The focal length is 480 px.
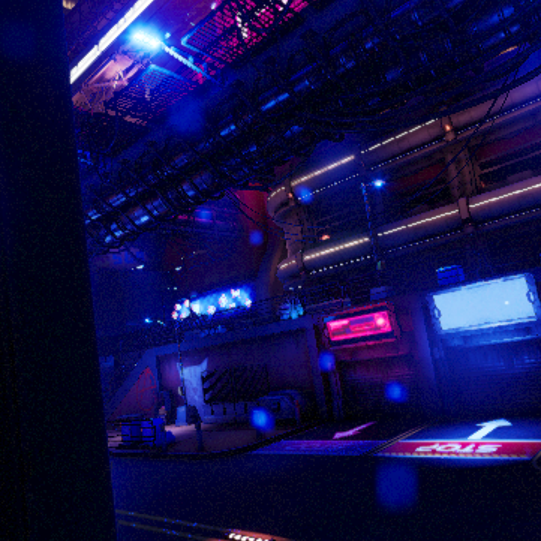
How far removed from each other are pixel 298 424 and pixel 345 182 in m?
14.1

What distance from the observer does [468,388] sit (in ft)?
58.5

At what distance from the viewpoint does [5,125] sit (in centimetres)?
106

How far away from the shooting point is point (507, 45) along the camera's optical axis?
1228cm

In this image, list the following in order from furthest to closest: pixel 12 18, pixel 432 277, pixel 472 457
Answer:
1. pixel 432 277
2. pixel 472 457
3. pixel 12 18

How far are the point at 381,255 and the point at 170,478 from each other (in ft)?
51.7

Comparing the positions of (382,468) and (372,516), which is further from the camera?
(382,468)

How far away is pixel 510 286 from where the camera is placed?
15.9m

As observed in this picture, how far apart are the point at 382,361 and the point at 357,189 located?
36.9ft

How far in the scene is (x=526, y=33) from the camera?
1198cm

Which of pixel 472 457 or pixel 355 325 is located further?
pixel 355 325

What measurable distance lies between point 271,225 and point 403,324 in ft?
85.9

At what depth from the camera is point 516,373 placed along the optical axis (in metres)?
16.7

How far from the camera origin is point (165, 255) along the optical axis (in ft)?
171

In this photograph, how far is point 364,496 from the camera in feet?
33.3

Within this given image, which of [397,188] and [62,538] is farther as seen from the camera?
[397,188]

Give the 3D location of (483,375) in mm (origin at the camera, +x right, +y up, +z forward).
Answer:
(7979, -3943, 17480)

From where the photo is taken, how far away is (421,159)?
2522cm

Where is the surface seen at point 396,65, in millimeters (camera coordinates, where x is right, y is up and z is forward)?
(3765, 6052, 14369)

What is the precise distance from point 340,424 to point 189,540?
11.5 metres

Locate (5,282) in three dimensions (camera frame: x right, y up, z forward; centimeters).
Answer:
(-53, -3, 99)

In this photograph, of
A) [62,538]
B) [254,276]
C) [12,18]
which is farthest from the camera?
[254,276]

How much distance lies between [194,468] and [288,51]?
1369 centimetres
